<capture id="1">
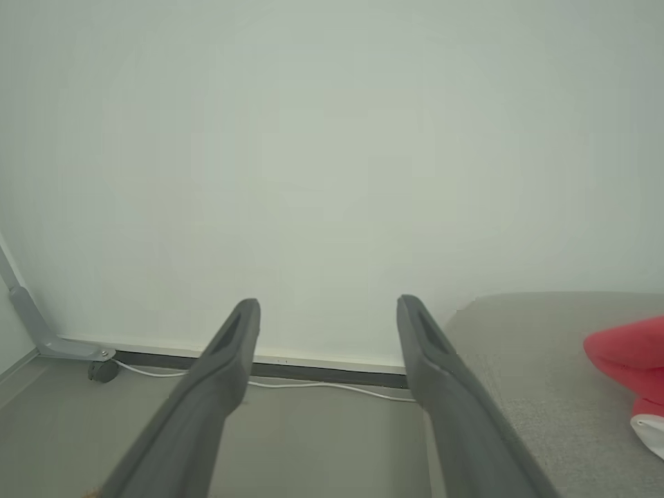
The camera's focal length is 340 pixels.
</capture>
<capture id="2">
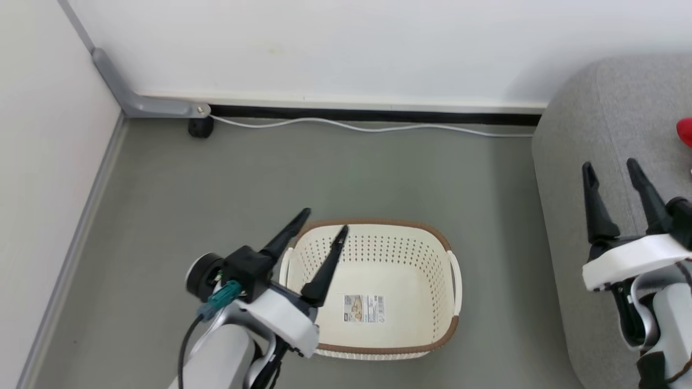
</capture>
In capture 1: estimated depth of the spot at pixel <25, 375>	801 mm
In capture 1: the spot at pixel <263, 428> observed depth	684 mm
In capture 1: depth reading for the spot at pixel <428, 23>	492 mm
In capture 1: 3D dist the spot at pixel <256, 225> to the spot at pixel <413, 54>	386 mm
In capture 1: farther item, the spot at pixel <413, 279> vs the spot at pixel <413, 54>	The spot at pixel <413, 279>
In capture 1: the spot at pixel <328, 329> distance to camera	750 mm
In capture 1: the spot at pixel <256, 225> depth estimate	663 mm
